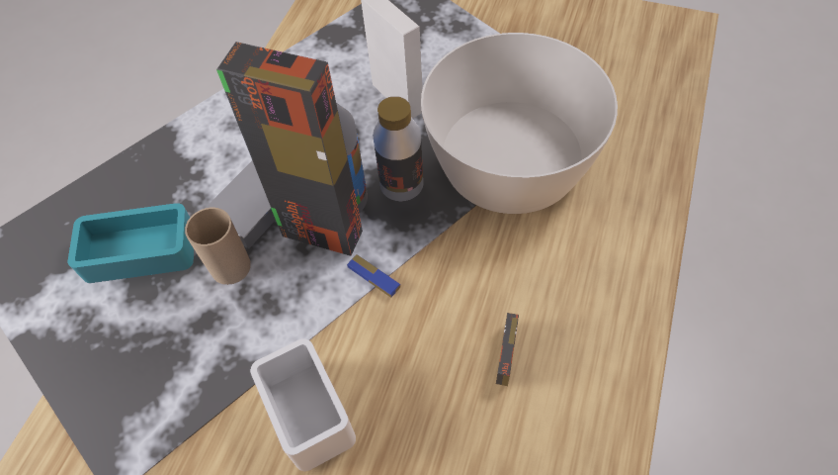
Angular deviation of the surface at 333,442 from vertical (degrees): 0
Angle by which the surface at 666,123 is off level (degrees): 0
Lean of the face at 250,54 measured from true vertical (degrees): 90
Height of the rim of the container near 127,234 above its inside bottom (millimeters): 24
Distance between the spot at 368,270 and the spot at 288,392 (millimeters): 134
